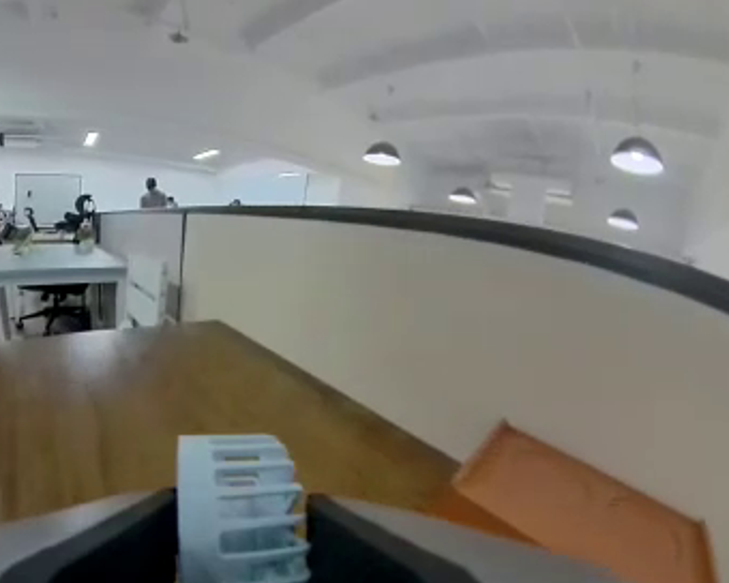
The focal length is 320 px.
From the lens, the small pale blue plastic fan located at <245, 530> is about 6.9 cm away.
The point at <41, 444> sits 19.0 cm from the camera.
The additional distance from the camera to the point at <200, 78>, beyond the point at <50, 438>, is 343.9 cm.
